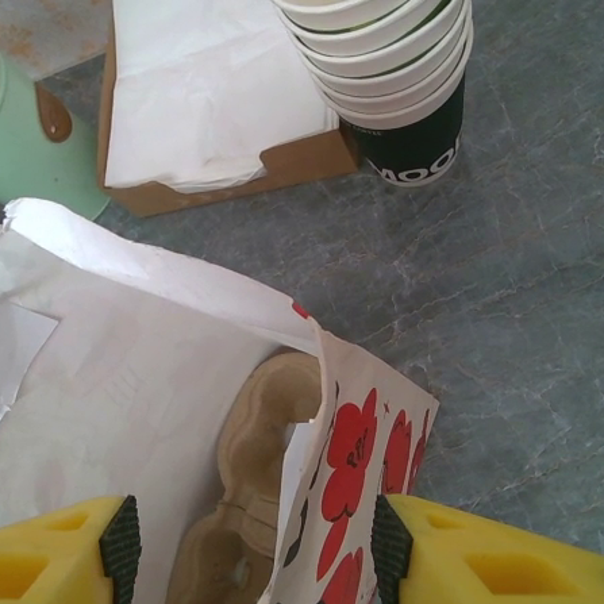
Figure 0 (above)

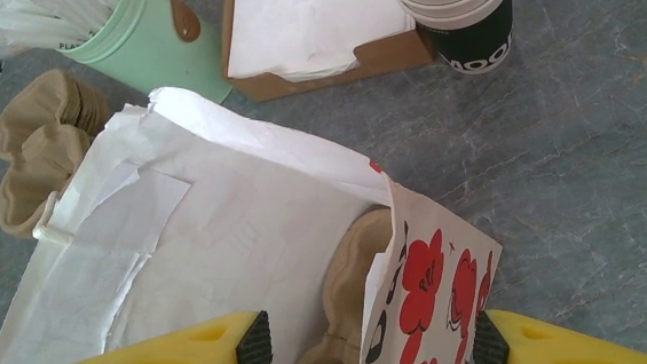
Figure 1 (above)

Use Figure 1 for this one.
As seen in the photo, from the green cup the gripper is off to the right.
